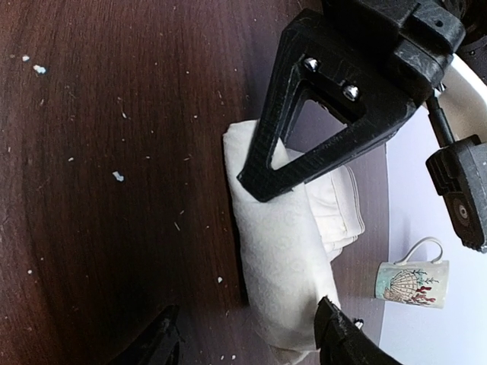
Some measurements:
The lateral correction needed for the cloth at <288, 275> is to the right.
The forward distance from the fingertips along the gripper's axis to the cloth at <288, 275> is 1.9 centimeters.
